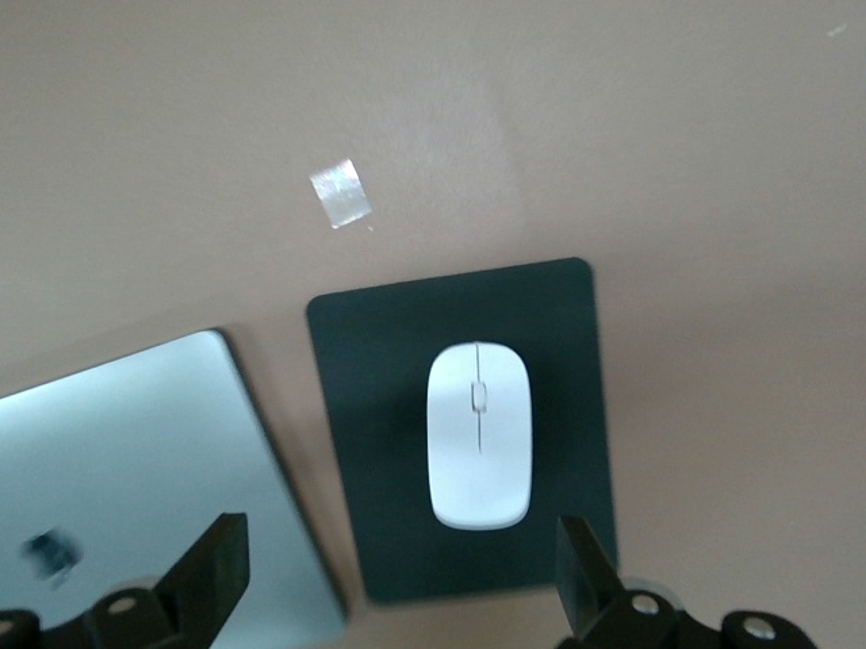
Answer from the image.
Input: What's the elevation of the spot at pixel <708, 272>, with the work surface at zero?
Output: 0.0 centimeters.
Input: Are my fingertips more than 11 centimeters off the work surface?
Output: Yes.
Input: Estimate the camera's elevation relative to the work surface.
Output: 29.0 centimeters.
